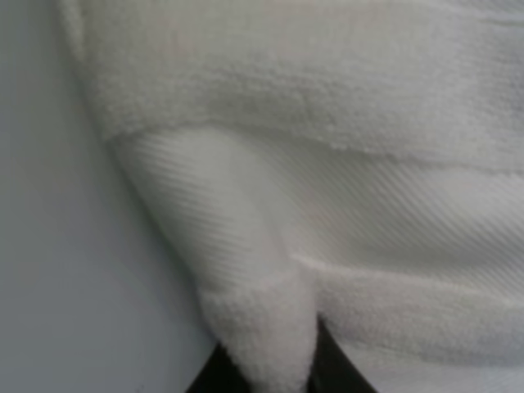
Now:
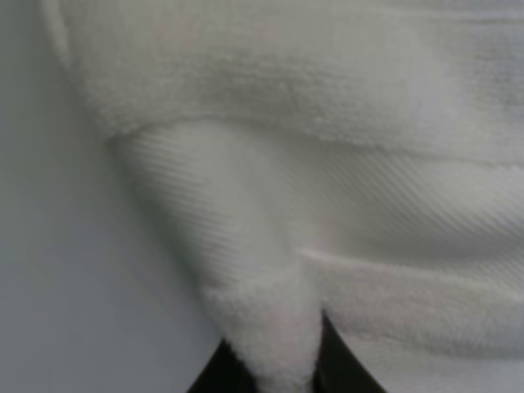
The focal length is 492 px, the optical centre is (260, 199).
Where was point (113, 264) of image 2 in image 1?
[48, 225]
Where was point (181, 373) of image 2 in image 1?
[118, 350]
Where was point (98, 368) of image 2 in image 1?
[25, 338]
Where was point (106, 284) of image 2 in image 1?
[38, 246]
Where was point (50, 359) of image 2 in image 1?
out of view
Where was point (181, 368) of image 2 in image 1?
[119, 345]
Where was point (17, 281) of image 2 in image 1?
out of view
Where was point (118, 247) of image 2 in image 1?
[55, 206]
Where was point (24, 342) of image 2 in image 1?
out of view
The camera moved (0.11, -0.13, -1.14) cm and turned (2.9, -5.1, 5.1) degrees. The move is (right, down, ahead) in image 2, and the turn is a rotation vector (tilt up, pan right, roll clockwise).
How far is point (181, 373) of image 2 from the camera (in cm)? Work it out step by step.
Same point in image 1: (118, 350)
Lens distortion: small
With the camera's turn undone = (118, 350) rotated by (-2.9, 5.1, -5.1) degrees = (177, 384)
Disparity in y = 384 − 373 = 11 px
Pixels from centre = 384 − 199 = 185 px
Depth = (focal length × move down − pixels from centre × move ahead) ÷ disparity = (492 × (-0.13) − 185 × (-1.14)) ÷ 11 = (-63.96 − (-210.9)) ÷ 11 = 146.94 ÷ 11 = 13.4 cm
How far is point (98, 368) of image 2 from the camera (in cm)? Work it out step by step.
Same point in image 1: (25, 338)
Lens distortion: small
With the camera's turn undone = (25, 338) rotated by (-2.9, 5.1, -5.1) degrees = (87, 378)
Disparity in x = 87 − 98 = -11 px
Pixels from centre = 87 − 260 = -173 px
Depth = (focal length × move right − pixels from centre × move ahead) ÷ disparity = (492 × 0.11 − (-173) × (-1.14)) ÷ (-11) = (54.12 − 197.22) ÷ (-11) = -143.1 ÷ (-11) = 13.0 cm
